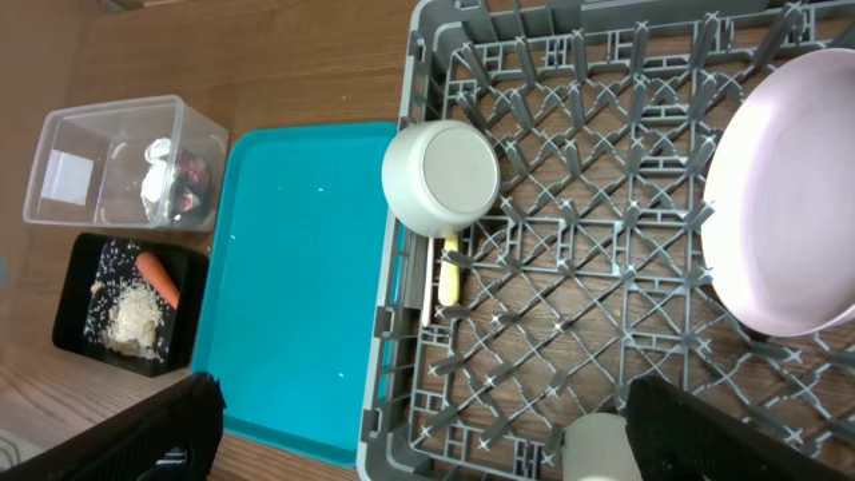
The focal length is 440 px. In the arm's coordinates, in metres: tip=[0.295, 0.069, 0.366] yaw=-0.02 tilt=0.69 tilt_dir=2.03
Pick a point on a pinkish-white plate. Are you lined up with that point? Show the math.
Pinkish-white plate: at (779, 193)
Where the gripper would land if lowered vertically: (556, 333)
Offset right in the image ~ 0.166 m
Offset up in the image ~ 0.103 m
Image right, in the arm's axes = (cos(yaw), sin(yaw)) = (cos(-0.02), sin(-0.02)) = (1.000, -0.020)
Image up, in the arm's axes = (-sin(yaw), cos(yaw)) = (0.020, 1.000)
Move = offset right * image right + offset up * image up = 0.166 * (1.000, -0.020) + 0.103 * (0.020, 1.000) = (0.168, 0.100) m
Target = tip + move = (0.295, 0.069) + (0.168, 0.100) = (0.463, 0.169) m
Length of the move = sqrt(0.168**2 + 0.100**2) = 0.196 m
Lined up (within 0.02 m)? 0.196 >= 0.02, so no
